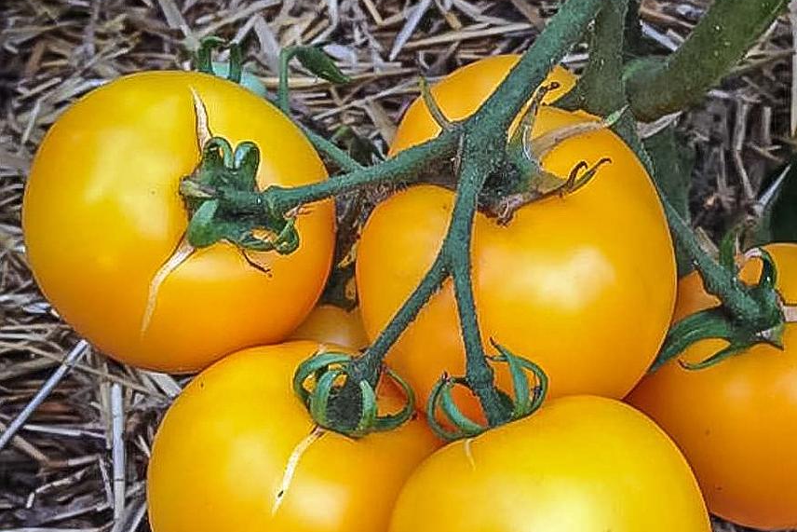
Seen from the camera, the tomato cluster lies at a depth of 37.3 centimeters.
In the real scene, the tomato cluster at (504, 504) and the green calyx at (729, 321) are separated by 7.7 centimeters, point to point.
